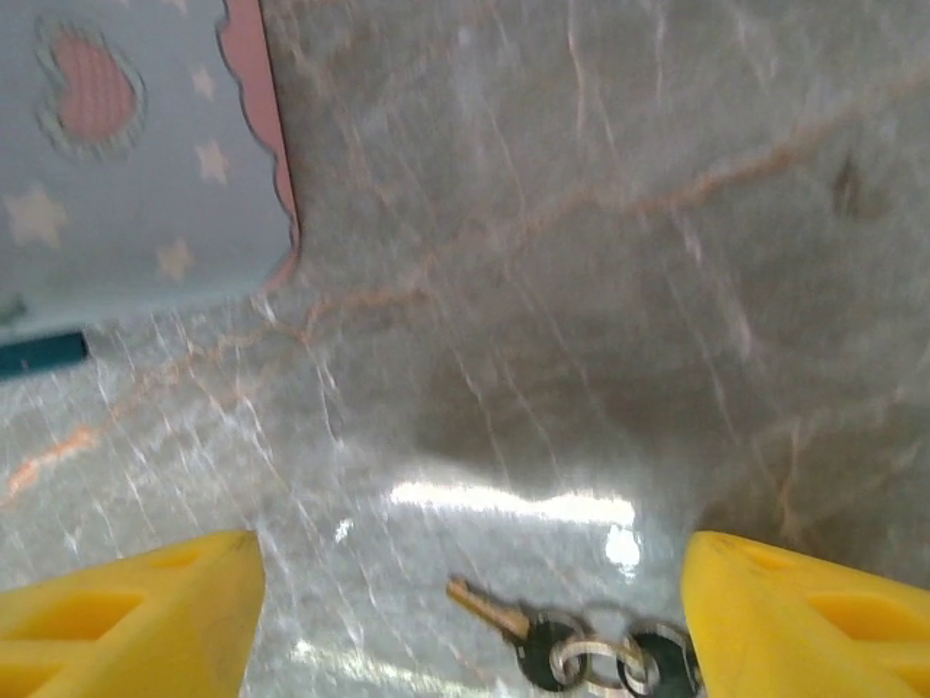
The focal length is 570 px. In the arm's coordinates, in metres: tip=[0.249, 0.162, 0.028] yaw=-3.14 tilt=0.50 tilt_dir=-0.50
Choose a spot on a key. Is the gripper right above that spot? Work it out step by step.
Key: pixel (534, 633)
Going straight down, the gripper lands at: (506, 517)
Offset right in the image ≈ 0.006 m
Offset up in the image ≈ -0.023 m
Image right, in the arm's axes = (cos(yaw), sin(yaw)) = (cos(-3.14), sin(-3.14)) = (-1.000, -0.002)
Image up, in the arm's axes = (-sin(yaw), cos(yaw)) = (0.002, -1.000)
Move = offset right × image right + offset up × image up = 0.006 × (-1.000, -0.002) + (-0.023) × (0.002, -1.000) = (-0.006, 0.023) m
Target = tip + move = (0.249, 0.162) + (-0.006, 0.023) = (0.243, 0.185) m
Length of the move = √((-0.006)² + 0.023²) = 0.024 m
Lined up (within 0.02 m)? 0.024 ≥ 0.02, so no
